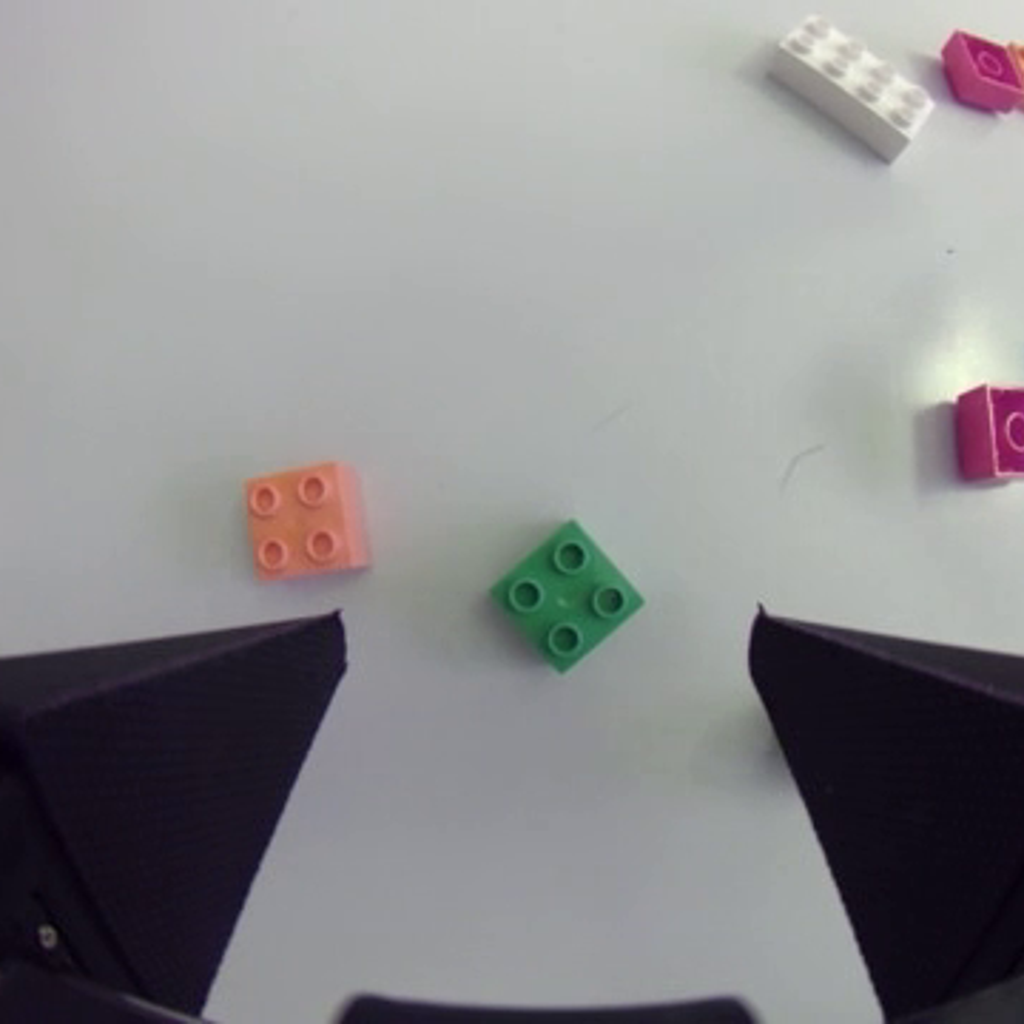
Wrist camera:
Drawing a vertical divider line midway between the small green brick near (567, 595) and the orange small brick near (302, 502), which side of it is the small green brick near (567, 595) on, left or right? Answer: right
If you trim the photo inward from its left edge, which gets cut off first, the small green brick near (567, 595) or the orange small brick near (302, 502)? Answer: the orange small brick
